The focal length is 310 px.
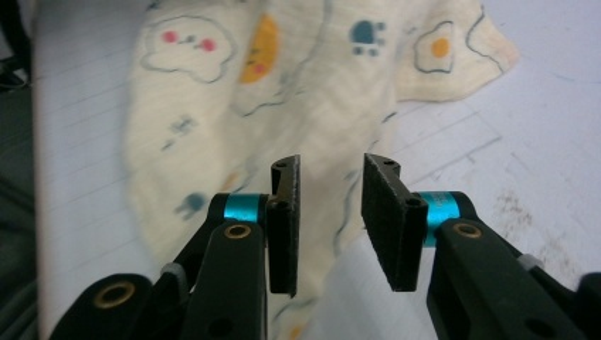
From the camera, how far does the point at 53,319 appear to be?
0.451 ft

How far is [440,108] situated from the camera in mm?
182

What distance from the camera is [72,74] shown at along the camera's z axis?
226 mm

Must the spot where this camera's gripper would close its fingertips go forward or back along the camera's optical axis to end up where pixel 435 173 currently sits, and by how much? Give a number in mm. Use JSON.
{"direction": "forward", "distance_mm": 48}

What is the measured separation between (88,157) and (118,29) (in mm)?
129

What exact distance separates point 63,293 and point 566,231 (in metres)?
0.23

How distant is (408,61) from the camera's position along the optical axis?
19.0 centimetres

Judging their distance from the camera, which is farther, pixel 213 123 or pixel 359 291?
pixel 213 123

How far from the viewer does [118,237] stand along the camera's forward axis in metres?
0.16

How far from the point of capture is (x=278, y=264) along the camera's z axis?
75mm

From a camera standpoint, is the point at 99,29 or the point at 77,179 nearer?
the point at 77,179

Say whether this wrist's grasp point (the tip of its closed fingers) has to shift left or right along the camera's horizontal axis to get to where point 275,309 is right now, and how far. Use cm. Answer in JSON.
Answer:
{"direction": "left", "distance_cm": 1.9}

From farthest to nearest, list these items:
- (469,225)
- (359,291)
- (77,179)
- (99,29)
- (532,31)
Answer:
(99,29)
(532,31)
(77,179)
(359,291)
(469,225)

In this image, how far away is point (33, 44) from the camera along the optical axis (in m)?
0.25

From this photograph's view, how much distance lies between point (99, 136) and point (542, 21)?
0.31 m

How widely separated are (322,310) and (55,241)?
0.14 m

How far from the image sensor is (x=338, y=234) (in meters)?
0.13

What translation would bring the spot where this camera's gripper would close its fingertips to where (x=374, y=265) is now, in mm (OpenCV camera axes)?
(25, 37, 27)

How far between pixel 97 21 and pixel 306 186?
0.816ft

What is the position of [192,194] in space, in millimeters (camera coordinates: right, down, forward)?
(-57, 13, 162)

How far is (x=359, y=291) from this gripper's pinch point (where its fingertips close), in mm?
54

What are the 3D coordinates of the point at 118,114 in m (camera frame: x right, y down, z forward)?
(-0.119, -0.036, 0.201)

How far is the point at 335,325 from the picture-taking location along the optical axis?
0.13 metres

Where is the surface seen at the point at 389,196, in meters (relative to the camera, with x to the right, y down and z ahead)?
(0.023, 0.007, 0.081)

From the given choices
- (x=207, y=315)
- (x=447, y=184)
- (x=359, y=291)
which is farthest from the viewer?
(x=447, y=184)

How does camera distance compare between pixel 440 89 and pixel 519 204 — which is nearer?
pixel 519 204

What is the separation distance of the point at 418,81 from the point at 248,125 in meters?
0.11
